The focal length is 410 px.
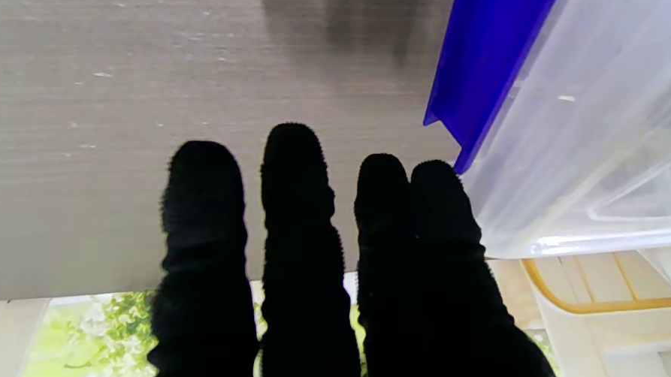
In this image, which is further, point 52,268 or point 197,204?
point 52,268

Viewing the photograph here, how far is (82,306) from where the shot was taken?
428mm

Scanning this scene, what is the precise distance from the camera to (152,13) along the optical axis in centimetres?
13.6

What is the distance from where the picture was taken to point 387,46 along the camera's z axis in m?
0.151

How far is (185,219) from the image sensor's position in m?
0.092

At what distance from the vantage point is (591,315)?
416 millimetres

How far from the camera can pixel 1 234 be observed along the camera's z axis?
288mm

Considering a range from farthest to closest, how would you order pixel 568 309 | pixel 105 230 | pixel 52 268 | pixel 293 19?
pixel 568 309 > pixel 52 268 > pixel 105 230 > pixel 293 19

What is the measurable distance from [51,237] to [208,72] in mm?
208

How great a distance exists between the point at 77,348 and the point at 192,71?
362 millimetres

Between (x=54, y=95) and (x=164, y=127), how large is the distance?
0.131 ft

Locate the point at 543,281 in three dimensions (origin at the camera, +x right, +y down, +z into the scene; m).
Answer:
(0.233, 0.104, 0.439)

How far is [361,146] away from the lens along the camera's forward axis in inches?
8.40

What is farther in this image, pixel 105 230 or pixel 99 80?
pixel 105 230

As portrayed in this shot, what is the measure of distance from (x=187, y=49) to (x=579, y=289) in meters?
0.457

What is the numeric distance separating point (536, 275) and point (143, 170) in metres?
0.406

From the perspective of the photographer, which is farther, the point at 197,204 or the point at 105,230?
the point at 105,230

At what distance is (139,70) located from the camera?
6.25 inches

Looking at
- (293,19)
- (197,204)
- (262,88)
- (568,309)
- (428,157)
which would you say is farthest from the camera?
(568,309)

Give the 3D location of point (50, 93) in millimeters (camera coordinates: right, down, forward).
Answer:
(-108, -37, 168)

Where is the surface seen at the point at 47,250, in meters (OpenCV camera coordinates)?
(-0.203, 0.043, 0.319)

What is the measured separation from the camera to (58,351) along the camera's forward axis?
0.412m

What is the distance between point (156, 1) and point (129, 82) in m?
0.044
